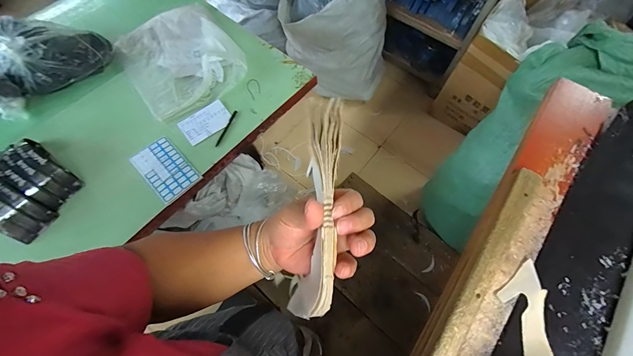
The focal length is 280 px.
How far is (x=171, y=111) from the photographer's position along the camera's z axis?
0.910m

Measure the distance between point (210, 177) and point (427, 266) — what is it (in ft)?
3.418

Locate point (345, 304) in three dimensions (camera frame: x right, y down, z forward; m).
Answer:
(0.125, 0.548, 1.234)

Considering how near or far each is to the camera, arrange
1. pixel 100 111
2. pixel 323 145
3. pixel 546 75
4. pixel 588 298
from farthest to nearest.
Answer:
pixel 100 111, pixel 546 75, pixel 588 298, pixel 323 145

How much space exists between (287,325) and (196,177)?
47.9 cm

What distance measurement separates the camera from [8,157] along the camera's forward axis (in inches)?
27.40

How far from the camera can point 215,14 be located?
1.109 metres

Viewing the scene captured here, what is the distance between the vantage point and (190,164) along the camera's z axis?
0.843m

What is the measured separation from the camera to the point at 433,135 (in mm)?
1941

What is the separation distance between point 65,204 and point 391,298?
119.8 cm

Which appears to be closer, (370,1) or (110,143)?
(110,143)

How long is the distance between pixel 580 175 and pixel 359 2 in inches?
51.95

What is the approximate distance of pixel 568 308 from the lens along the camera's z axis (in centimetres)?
45.7

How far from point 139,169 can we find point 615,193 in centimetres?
111.3

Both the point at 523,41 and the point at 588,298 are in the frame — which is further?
the point at 523,41

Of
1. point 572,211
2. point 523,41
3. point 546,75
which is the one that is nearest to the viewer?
point 572,211

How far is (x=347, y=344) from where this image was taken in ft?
3.734

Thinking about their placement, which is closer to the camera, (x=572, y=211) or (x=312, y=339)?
(x=572, y=211)

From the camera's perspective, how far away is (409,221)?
56.45 inches

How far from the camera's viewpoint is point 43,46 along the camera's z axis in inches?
32.09

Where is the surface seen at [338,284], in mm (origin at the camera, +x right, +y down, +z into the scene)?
(98, 473, 1266)

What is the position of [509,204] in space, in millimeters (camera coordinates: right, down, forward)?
(318, 44, 468)

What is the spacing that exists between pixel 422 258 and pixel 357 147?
69.9 centimetres
